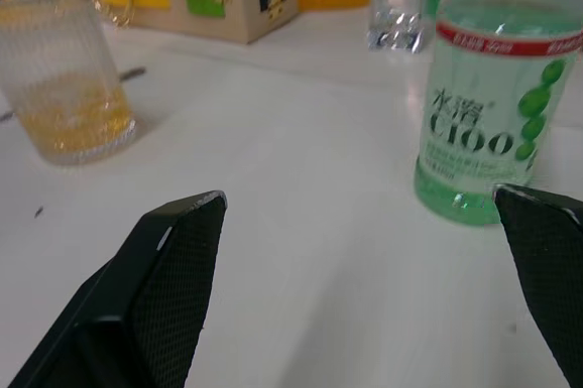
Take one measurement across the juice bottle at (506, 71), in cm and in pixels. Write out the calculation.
True size ≈ 5.8 cm
Opposite edges: (433, 54), (564, 85)
Size in pixels = √((564 - 433)² + (85 - 54)²) = 135 px
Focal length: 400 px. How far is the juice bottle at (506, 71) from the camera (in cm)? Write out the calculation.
Depth = focal length · true size / size in pixels = 400 · 5.8 / 135 = 17.2 cm
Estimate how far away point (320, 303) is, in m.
0.17
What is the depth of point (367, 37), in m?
0.41
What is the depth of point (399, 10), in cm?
37.9
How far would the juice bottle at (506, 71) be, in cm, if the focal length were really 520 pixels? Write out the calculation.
Depth = focal length · true size / size in pixels = 520 · 5.8 / 135 = 22.3 cm
